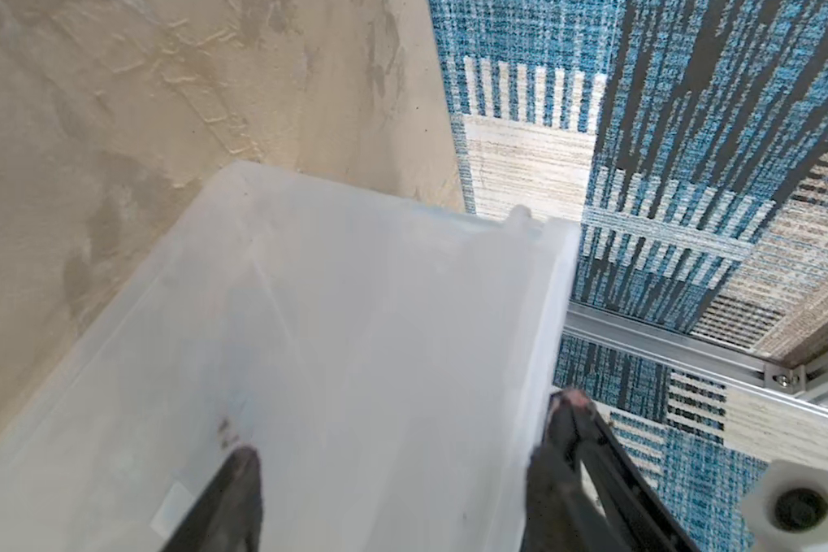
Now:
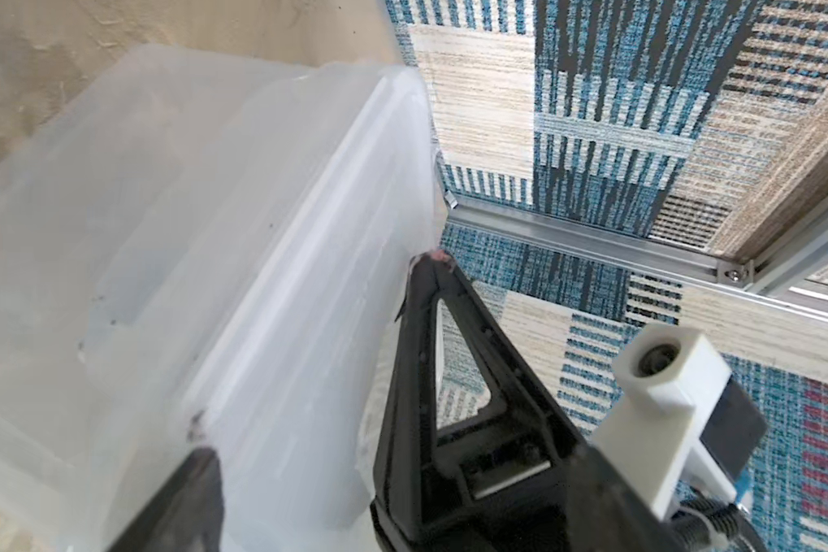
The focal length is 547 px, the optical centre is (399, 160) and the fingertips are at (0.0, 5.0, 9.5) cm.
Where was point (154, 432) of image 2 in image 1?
out of view
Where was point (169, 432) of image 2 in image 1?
out of view
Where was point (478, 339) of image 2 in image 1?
[620, 494]
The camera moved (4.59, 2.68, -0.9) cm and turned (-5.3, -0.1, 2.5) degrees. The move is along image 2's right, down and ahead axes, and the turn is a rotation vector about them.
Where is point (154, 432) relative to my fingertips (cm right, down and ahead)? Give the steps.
Same point in image 1: out of view, so can't triangulate
Estimated depth ≈ 9.5 cm
Right of the camera ≈ -4.2 cm
Down from the camera ≈ 4.4 cm
From the fingertips = (right, down, depth) - fingertips = (-4.2, 4.4, 9.5) - (0.0, 5.0, 9.5) = (-4.2, -0.6, 0.0) cm
Would the fingertips close on that exact spot? maybe
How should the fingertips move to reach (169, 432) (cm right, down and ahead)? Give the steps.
Same point in image 1: out of view, so can't triangulate
Estimated depth ≈ 9.6 cm
Right of the camera ≈ -4.0 cm
Down from the camera ≈ 4.5 cm
From the fingertips = (right, down, depth) - fingertips = (-4.0, 4.5, 9.6) - (0.0, 5.0, 9.5) = (-4.0, -0.5, 0.1) cm
Would the fingertips close on that exact spot? maybe
